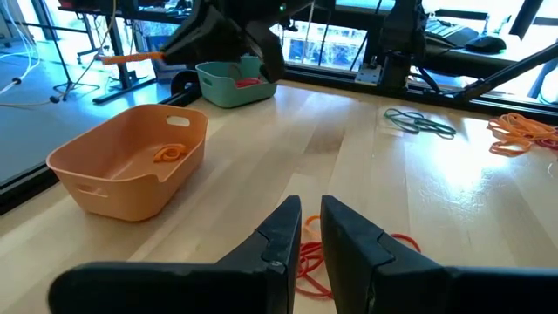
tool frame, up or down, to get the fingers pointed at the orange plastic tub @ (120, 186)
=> Down
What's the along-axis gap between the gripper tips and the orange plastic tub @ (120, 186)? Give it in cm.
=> 11.5 centimetres
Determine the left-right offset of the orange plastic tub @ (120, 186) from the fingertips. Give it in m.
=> Left 0.144 metres
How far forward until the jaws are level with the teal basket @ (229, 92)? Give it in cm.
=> 40.6 centimetres
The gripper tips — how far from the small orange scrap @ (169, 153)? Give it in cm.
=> 29.1 centimetres
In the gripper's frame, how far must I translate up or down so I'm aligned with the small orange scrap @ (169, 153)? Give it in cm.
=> Down 5.9 centimetres
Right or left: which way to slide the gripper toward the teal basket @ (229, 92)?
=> Left
